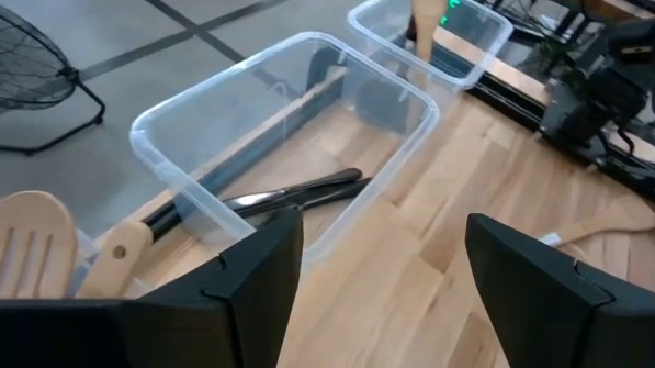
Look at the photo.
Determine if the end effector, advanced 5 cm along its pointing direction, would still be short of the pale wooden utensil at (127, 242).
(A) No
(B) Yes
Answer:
B
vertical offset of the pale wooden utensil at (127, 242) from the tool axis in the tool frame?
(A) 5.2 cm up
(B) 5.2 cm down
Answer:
B
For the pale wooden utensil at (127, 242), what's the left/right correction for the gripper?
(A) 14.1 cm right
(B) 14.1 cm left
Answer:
B
